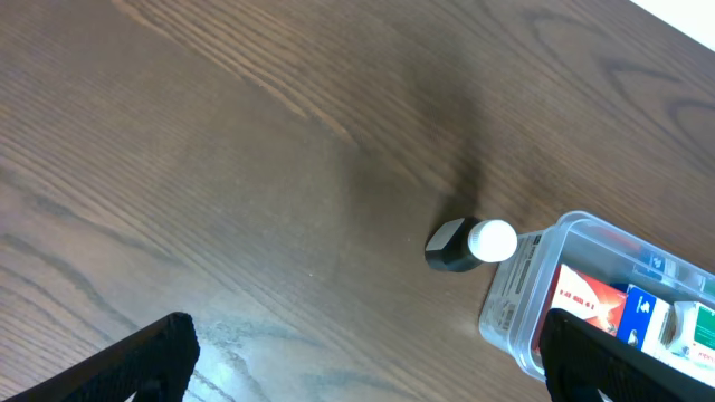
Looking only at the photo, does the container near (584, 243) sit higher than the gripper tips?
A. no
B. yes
B
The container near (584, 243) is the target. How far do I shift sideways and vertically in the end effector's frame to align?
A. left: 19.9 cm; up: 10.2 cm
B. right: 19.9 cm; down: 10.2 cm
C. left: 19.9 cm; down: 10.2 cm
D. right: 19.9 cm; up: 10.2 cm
B
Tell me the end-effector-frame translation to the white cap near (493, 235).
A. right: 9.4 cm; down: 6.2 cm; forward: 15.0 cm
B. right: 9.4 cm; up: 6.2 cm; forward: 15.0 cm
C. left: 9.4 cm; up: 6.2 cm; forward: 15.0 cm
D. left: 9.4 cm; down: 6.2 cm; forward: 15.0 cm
A
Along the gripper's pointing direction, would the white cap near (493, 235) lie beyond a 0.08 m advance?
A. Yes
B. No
A
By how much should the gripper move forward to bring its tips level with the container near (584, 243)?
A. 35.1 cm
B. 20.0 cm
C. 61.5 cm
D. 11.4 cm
B
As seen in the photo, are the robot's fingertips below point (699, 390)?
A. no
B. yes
A
